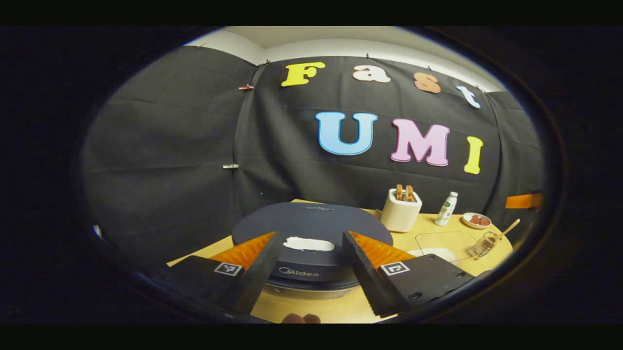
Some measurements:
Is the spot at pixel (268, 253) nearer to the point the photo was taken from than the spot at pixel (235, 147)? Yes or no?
Yes

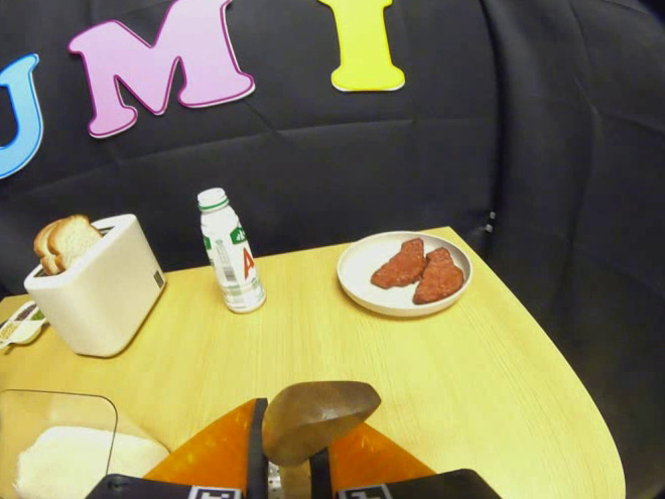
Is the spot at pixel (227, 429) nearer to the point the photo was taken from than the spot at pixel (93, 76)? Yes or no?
Yes

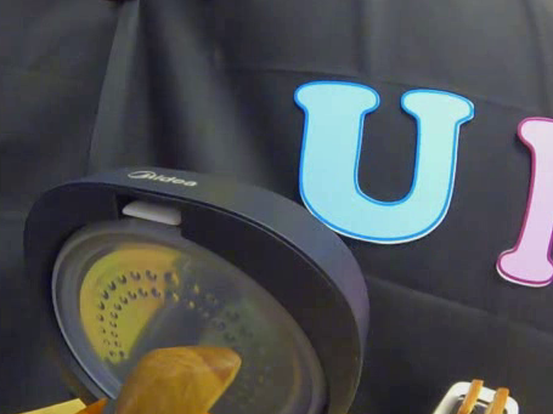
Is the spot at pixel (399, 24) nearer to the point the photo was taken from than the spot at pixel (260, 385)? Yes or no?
No

